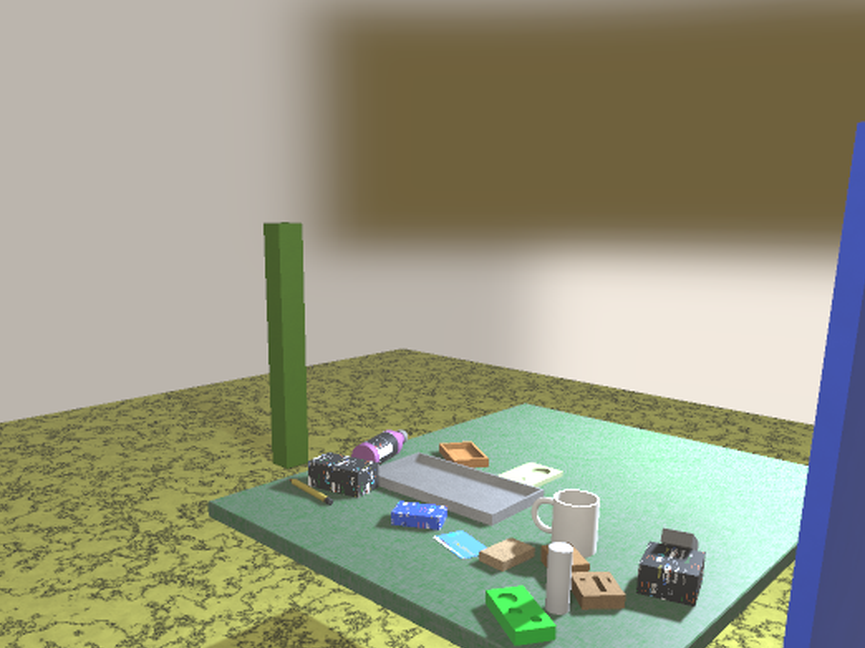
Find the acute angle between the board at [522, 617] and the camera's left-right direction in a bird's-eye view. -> 74°.
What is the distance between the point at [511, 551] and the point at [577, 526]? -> 10 centimeters.
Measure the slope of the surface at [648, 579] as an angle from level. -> 90°.
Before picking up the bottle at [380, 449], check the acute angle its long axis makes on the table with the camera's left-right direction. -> 65°.
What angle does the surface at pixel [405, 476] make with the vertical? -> 83°.
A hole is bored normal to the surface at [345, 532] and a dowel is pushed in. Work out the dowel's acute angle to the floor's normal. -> 0°.
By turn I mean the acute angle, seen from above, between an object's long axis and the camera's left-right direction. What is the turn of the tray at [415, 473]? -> 41°.
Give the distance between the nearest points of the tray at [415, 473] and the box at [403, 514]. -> 3 centimeters.
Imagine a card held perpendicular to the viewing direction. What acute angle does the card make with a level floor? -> 81°.
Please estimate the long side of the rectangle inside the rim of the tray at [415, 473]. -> 29 centimeters.
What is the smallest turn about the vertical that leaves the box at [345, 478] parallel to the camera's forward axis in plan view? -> 60°.
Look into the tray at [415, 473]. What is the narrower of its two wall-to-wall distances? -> 14 centimeters.
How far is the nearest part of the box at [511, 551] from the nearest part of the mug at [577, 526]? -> 4 centimeters.
